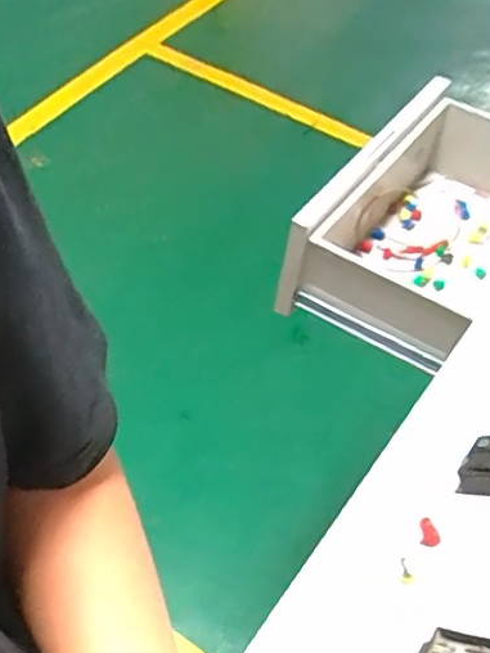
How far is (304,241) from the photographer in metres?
0.937

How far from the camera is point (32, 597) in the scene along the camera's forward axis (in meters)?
0.367

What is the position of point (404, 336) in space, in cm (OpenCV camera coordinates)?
(18.8, 1.8, 91.1)

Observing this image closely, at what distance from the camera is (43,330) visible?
0.342 meters

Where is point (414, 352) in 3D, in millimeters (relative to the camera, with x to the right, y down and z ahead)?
(204, 39, 924)

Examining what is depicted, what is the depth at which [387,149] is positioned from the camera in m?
1.014

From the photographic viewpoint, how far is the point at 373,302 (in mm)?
919

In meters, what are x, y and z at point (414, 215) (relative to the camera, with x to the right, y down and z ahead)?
(0.244, -0.151, 1.154)

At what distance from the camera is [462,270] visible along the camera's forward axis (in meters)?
1.077

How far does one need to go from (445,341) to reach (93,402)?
1.865 ft

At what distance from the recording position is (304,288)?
0.977m

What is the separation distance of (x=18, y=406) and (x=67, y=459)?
50 millimetres

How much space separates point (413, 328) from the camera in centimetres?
89.8

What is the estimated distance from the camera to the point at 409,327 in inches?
35.51
